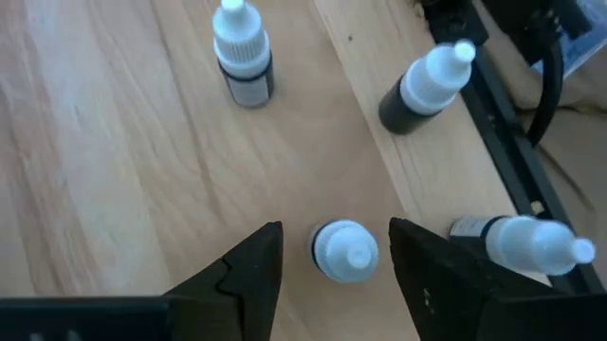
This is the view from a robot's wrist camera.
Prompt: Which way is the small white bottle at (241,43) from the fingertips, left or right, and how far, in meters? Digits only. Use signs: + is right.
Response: -0.028

